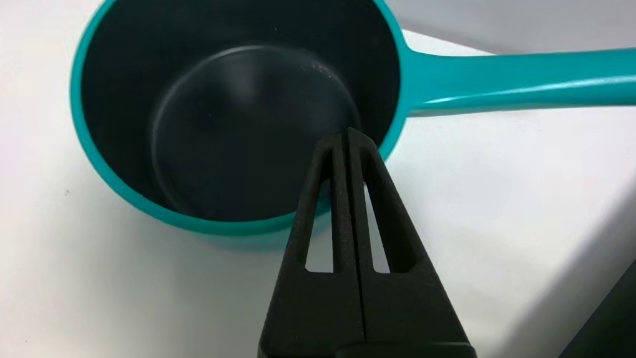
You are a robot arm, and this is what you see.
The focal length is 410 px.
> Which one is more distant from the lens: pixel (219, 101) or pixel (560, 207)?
pixel (560, 207)
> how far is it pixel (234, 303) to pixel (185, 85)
approximately 9.6 centimeters
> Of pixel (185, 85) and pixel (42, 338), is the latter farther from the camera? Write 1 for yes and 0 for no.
1
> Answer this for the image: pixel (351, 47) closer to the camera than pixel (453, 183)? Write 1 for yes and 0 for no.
1
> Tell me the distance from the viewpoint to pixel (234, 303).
approximately 17.9 centimeters
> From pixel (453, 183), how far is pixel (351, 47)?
approximately 9.9 centimeters
